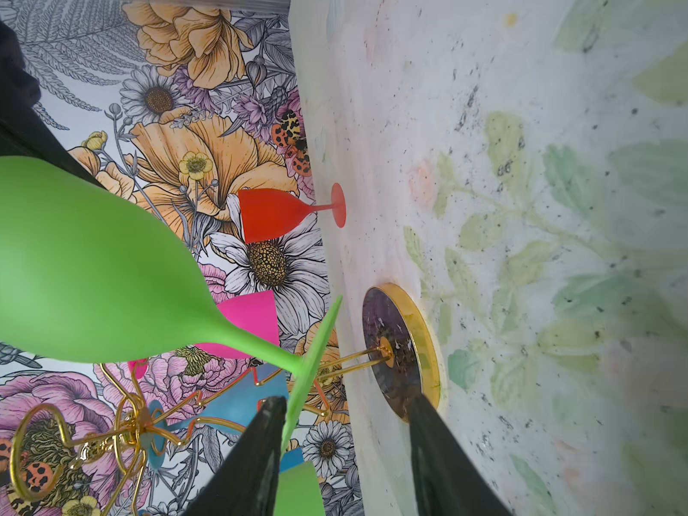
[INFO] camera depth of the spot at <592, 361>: 16cm
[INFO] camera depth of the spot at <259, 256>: 68cm
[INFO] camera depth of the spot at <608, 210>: 14cm
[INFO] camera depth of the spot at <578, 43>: 14cm
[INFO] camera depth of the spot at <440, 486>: 7cm
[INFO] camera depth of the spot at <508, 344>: 21cm
